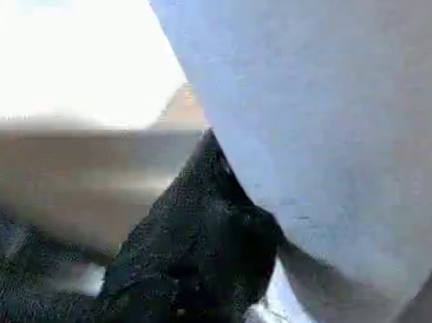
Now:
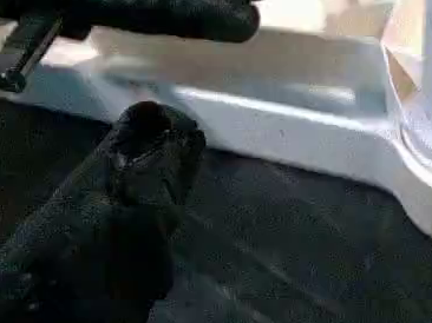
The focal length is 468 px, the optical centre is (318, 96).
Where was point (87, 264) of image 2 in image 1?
on the gripper
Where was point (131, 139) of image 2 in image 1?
on the gripper
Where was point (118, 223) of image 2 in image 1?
on the gripper
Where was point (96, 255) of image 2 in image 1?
on the gripper
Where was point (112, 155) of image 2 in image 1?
on the gripper
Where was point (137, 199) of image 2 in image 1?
on the gripper
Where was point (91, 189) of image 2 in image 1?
on the gripper
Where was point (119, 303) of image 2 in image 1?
on the gripper
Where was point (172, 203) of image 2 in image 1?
on the gripper
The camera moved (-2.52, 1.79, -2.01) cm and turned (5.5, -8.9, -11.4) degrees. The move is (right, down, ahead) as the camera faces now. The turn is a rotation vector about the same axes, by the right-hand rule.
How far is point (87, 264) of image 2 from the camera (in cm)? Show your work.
Same point in image 1: it moves with the camera, so can't triangulate
Depth by eye: about 6.3 cm
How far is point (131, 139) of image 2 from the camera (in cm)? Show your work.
Same point in image 1: it moves with the camera, so can't triangulate
Depth by eye: about 8.1 cm
